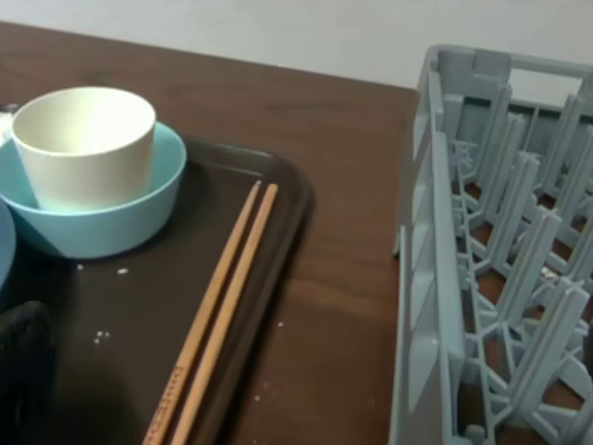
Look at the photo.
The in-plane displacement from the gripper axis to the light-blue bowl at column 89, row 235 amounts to 12.6 centimetres to the left and 9.8 centimetres down.
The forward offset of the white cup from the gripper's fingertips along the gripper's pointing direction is 23.3 centimetres.
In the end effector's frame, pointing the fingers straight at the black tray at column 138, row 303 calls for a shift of 10.0 centimetres to the left and 13.6 centimetres down.
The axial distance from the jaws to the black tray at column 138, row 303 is 17.0 centimetres.
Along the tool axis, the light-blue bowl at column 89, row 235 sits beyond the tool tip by 18.2 centimetres.
